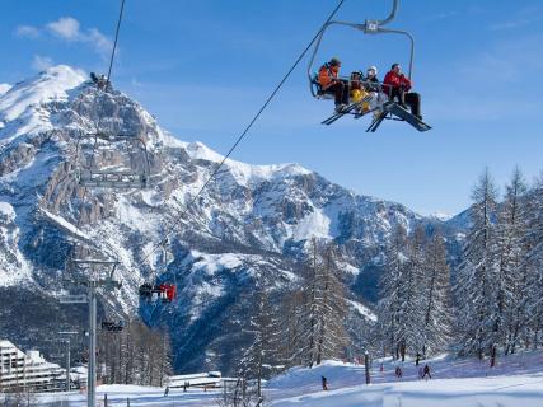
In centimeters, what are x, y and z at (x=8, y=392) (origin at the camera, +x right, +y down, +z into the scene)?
(-2445, 1754, 6288)

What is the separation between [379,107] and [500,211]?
37.3 metres

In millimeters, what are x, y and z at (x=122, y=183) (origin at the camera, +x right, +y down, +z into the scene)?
(-4878, -646, 22246)

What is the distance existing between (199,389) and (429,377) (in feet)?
80.9

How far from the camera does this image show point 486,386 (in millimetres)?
21880

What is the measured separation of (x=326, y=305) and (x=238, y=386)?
20.6 m

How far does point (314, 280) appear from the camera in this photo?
53178 millimetres

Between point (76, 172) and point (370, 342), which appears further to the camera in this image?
point (370, 342)

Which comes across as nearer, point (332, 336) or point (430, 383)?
point (430, 383)

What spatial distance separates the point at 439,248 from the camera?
2190 inches

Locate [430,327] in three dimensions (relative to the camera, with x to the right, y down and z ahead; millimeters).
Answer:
(12652, 9872, 54371)

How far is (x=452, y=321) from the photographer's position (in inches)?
2242

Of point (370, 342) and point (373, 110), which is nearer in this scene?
point (373, 110)

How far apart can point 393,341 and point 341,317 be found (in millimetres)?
4528

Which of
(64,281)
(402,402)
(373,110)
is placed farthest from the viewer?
(64,281)

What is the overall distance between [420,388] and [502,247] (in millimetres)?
25341

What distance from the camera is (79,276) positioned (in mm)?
26304

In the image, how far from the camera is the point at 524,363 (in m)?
43.0

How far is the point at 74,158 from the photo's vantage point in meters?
22.7

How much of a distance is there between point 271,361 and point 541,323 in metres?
19.4

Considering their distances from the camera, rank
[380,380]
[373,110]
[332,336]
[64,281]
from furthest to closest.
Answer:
[332,336] → [380,380] → [64,281] → [373,110]

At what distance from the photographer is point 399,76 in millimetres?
11814

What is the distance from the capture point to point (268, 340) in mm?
50690
